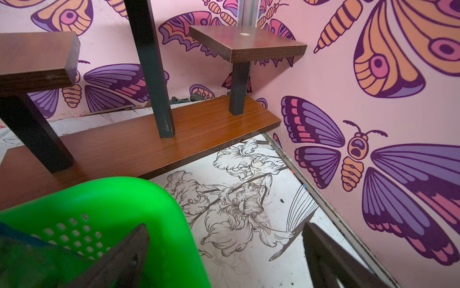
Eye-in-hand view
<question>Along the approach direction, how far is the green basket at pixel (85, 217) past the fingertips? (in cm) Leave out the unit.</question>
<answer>2.9</answer>
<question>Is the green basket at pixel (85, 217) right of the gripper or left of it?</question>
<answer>left</answer>
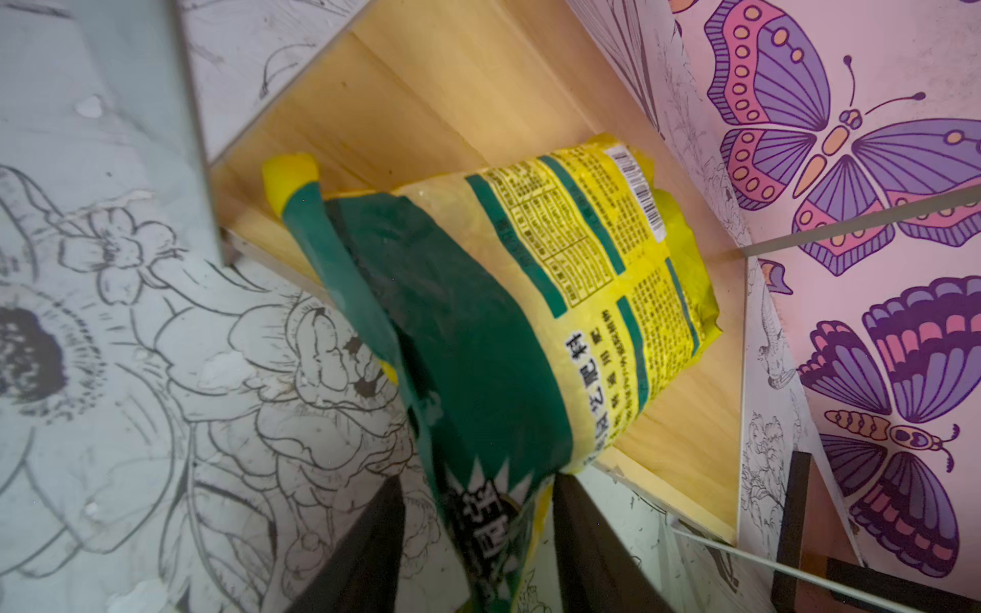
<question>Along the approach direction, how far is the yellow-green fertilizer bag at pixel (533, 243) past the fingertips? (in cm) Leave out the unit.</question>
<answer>3.7</answer>
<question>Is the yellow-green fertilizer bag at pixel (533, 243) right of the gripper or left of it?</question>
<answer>right</answer>
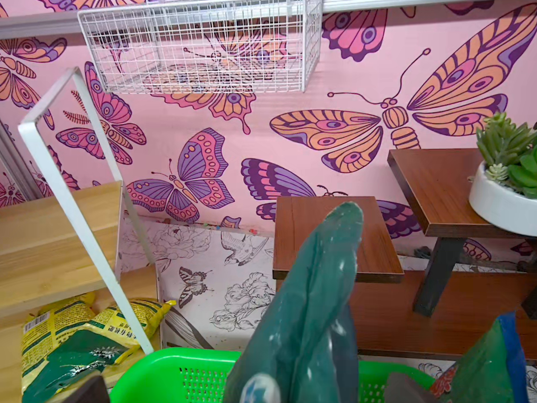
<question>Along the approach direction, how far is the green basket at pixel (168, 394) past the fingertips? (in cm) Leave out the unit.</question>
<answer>17.4</answer>
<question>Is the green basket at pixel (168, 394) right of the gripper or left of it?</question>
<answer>left</answer>
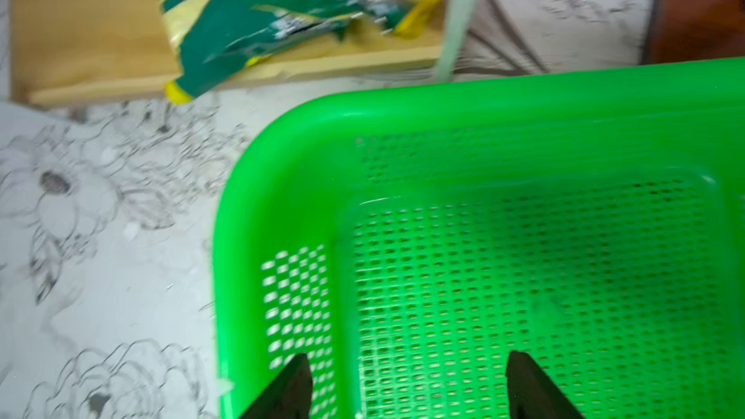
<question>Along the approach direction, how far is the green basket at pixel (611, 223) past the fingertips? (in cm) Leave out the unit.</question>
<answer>14.5</answer>
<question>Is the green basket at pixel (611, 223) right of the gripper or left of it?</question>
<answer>right</answer>
